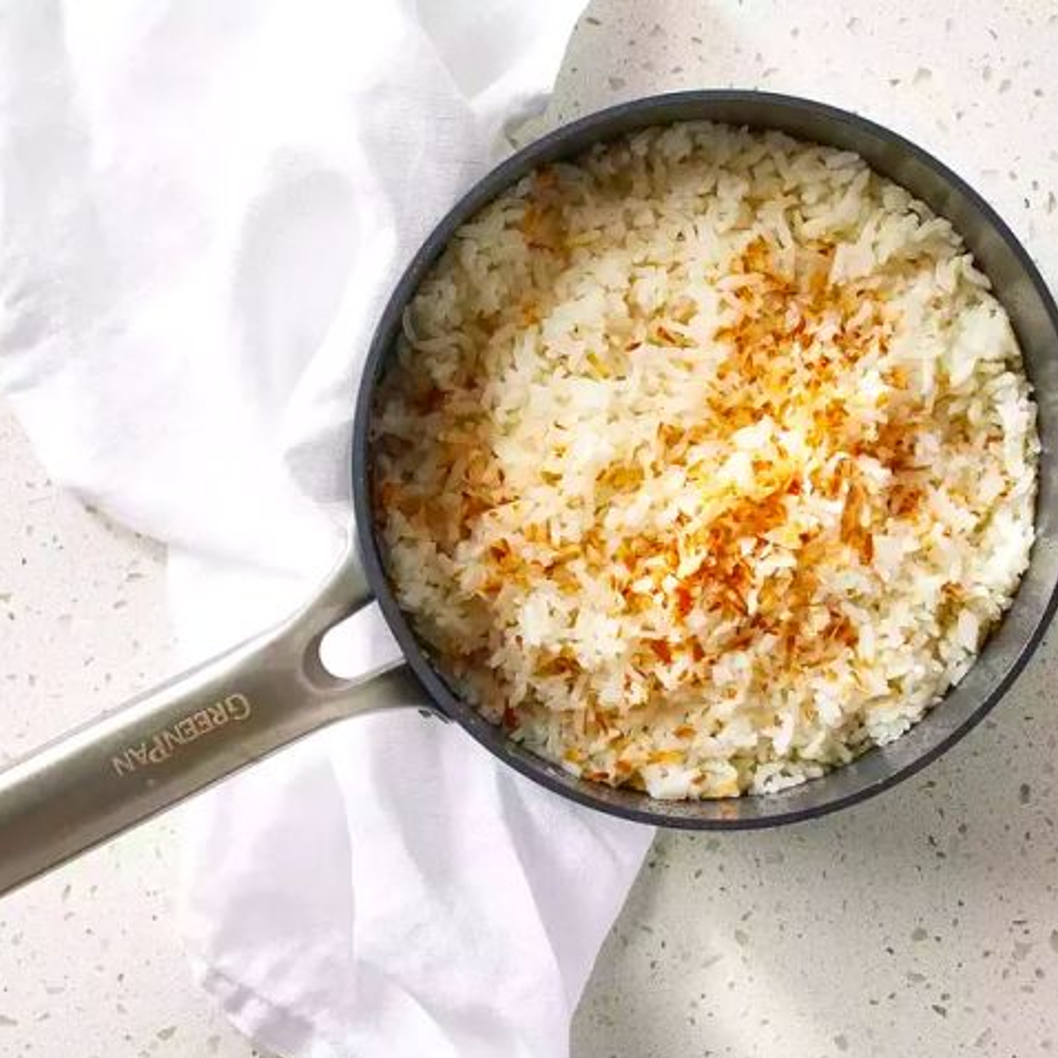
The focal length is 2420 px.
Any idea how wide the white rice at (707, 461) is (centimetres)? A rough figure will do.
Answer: 17 centimetres
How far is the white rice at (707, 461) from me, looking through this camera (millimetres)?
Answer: 617 millimetres
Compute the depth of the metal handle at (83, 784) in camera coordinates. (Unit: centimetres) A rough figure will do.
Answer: 59 centimetres
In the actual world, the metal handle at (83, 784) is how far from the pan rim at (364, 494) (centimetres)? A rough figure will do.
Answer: 10 centimetres
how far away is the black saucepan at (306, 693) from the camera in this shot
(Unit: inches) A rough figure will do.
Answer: 24 inches
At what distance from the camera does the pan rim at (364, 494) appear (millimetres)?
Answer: 614 millimetres
